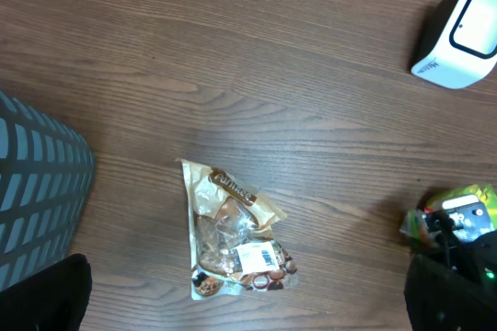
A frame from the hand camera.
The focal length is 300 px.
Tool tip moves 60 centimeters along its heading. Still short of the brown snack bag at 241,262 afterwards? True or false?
false

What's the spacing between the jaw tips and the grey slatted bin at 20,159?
The gap is 19.9 centimeters.

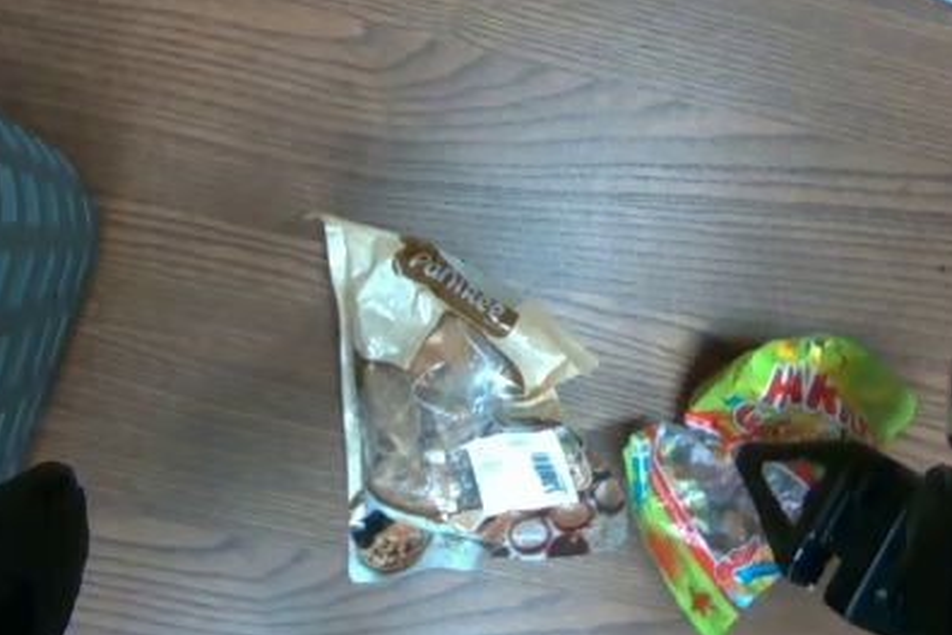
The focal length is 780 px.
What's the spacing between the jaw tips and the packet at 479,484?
The gap is 31.0 centimeters.

